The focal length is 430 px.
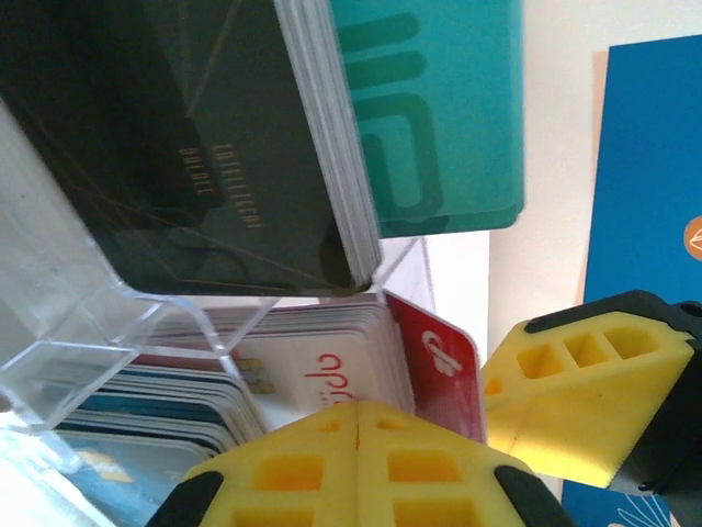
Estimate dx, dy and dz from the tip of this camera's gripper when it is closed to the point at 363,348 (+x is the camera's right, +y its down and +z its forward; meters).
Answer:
(0.001, -0.019, -0.014)

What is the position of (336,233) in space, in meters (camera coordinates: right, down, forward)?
(-0.002, -0.004, 0.066)

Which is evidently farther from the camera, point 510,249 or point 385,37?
point 510,249

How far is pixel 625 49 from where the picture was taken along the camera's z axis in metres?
0.507

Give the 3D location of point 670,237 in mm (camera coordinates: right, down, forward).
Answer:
(408, -32, 545)

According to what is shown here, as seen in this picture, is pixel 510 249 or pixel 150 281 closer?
pixel 150 281

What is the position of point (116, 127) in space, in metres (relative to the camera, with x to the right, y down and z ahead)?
(-0.036, -0.021, 0.065)

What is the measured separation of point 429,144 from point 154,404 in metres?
0.070

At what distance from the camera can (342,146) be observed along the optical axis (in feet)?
0.203

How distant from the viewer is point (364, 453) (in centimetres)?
6.8

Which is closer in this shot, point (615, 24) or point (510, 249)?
point (615, 24)

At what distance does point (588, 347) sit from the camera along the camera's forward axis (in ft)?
0.390

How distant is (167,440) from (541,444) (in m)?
0.098

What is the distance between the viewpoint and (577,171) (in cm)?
57.1

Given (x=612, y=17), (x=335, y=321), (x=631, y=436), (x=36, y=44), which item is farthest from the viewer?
(x=612, y=17)

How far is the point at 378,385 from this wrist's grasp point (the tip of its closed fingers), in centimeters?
1.5

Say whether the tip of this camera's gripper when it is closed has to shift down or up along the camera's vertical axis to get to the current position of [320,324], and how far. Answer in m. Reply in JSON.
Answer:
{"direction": "up", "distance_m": 0.023}

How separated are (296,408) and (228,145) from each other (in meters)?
0.056

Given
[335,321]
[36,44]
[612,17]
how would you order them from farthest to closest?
[612,17] > [335,321] > [36,44]

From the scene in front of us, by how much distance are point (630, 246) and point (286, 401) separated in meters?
0.617

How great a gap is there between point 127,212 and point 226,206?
0.021 m

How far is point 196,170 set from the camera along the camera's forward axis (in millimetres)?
66

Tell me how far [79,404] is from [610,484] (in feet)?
0.484

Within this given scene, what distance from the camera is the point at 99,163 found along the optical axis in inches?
2.77

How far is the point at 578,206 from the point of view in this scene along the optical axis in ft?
1.915

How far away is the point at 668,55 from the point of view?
49.1 centimetres

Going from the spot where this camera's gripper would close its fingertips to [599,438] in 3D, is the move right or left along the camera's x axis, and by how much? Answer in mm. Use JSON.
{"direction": "right", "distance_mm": 68}
